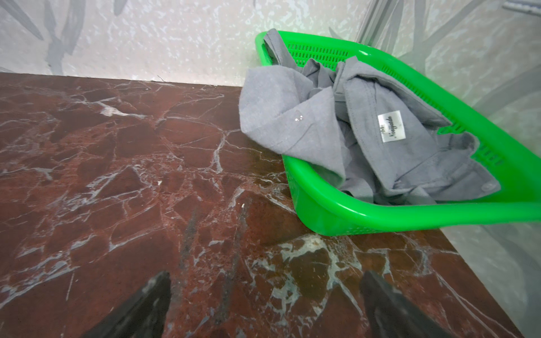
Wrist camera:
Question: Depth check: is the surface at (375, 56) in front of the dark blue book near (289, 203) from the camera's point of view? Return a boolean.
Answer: not in the image

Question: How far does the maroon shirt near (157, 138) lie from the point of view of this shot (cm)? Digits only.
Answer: not in frame

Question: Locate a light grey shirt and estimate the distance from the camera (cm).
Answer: (292, 117), 13.9 cm

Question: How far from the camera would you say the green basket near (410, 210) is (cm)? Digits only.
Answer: 12.7

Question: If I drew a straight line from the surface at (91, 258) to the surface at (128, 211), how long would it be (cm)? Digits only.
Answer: 4.7

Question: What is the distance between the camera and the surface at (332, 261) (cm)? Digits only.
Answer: 19.6

